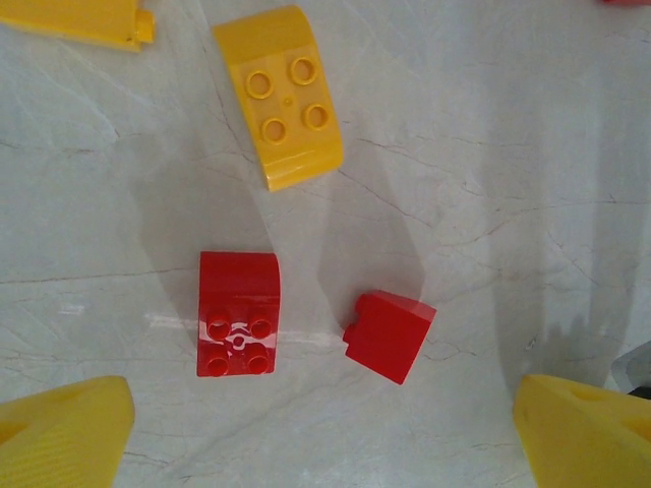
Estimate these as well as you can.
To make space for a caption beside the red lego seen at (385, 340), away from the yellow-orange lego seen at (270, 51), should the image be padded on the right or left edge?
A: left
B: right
B: right

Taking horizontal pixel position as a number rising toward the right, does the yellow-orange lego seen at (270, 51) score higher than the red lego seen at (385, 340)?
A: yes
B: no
B: no

